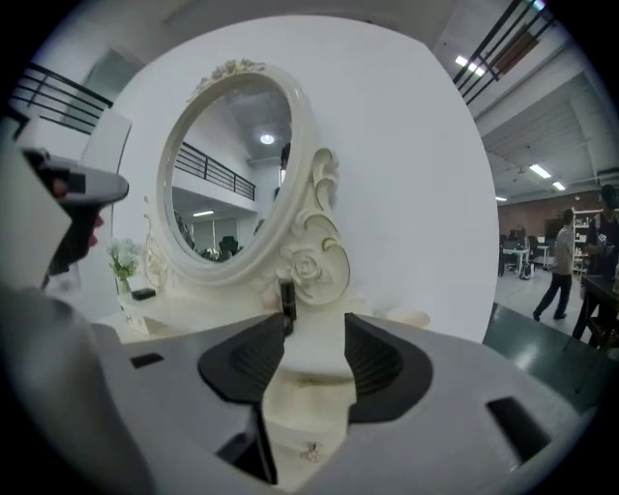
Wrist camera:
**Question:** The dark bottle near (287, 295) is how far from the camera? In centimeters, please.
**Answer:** 25.4 centimeters

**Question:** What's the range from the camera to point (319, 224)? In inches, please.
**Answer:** 10.9 inches

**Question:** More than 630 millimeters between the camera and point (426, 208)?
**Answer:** no

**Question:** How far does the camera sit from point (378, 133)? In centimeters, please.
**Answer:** 29.3 centimeters

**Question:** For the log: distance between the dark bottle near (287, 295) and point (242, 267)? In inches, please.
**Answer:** 4.7 inches

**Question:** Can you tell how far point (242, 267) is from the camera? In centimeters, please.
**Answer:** 29.3 centimeters

